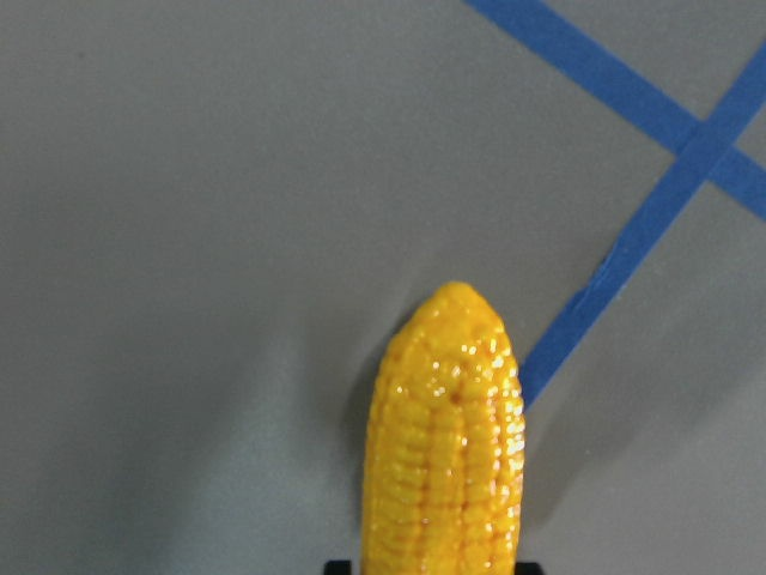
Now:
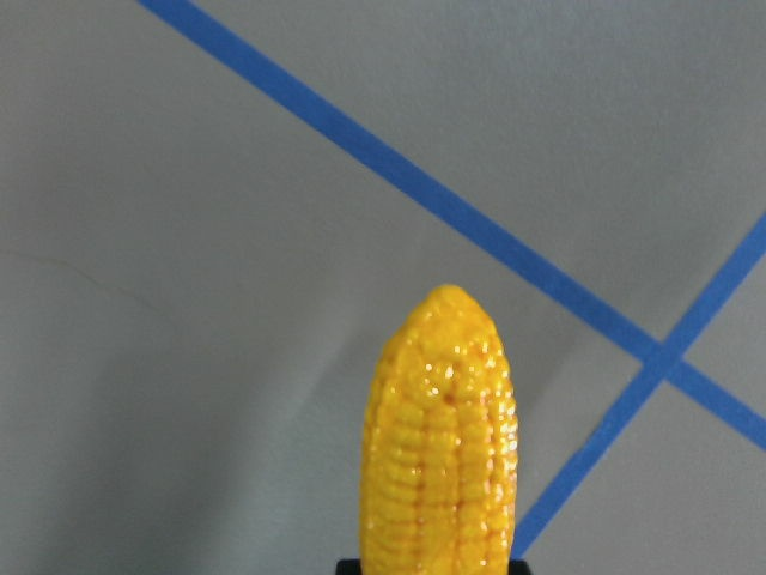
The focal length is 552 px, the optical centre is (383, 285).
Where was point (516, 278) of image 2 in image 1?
[488, 23]
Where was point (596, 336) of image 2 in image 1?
[608, 113]
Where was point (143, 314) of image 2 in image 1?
out of view
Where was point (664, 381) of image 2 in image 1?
[707, 183]
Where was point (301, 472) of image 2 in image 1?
[196, 325]
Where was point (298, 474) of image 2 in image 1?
[193, 328]
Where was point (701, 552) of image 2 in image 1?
[752, 432]
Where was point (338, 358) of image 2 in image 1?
[234, 155]
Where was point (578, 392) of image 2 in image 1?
[582, 201]
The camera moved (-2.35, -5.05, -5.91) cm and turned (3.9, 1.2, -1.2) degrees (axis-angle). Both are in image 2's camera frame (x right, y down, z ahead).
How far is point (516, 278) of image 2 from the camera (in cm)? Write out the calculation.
Same point in image 1: (488, 23)
Lens distortion: small
Without the rotation = (488, 23) rotated by (-3.9, -1.2, 1.2) degrees = (478, 71)
Parallax in y = 71 − 278 = -207 px
Pixels from centre = 71 − 285 = -214 px
Depth = (focal length × move down − pixels from centre × move ahead) / parallax = (552 × (-5.05) − (-214) × (-5.91)) / (-207) = (-2787.6 − 1264.74) / (-207) = -4052.34 / (-207) = 19.6 cm
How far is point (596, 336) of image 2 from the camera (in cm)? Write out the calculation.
Same point in image 1: (608, 113)
Lens distortion: small
Without the rotation = (608, 113) rotated by (-3.9, -1.2, 1.2) degrees = (594, 159)
Parallax in y = 159 − 336 = -177 px
Pixels from centre = 159 − 285 = -126 px
Depth = (focal length × move down − pixels from centre × move ahead) / parallax = (552 × (-5.05) − (-126) × (-5.91)) / (-177) = (-2787.6 − 744.66) / (-177) = -3532.26 / (-177) = 20.0 cm
